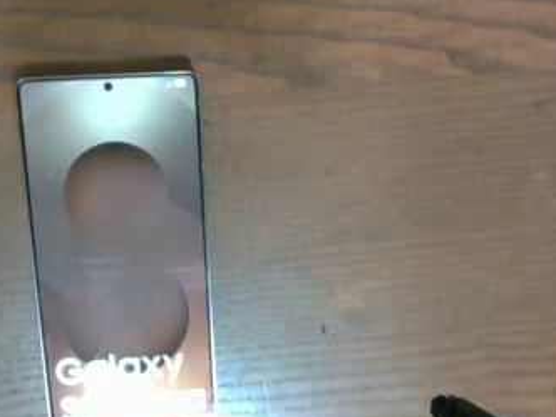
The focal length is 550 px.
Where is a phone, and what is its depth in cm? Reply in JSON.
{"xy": [109, 113], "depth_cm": 22.9}
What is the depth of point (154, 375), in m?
0.25
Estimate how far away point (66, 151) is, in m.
0.23
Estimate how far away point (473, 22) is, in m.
0.26
